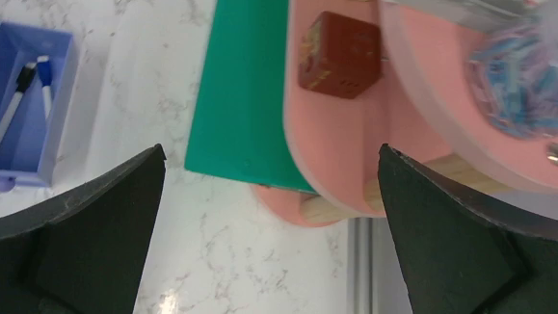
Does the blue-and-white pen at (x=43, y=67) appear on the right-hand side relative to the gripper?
No.
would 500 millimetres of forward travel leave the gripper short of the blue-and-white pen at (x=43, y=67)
No.
